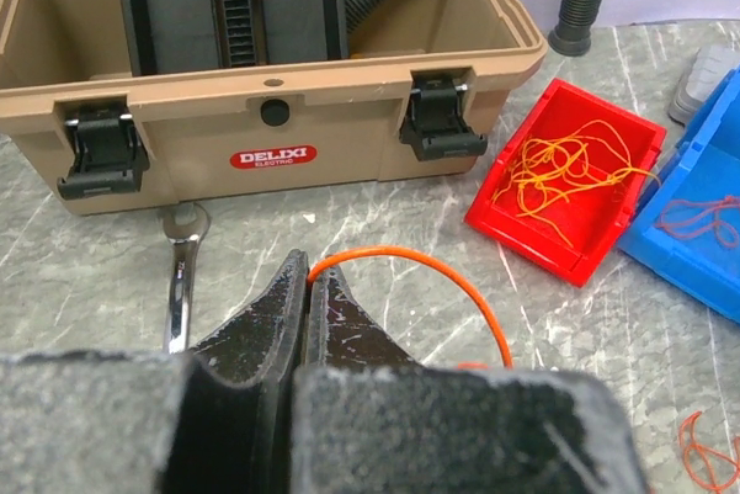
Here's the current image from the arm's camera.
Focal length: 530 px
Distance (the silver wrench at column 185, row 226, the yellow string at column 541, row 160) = 37 cm
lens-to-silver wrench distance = 51 cm
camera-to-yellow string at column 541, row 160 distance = 57 cm
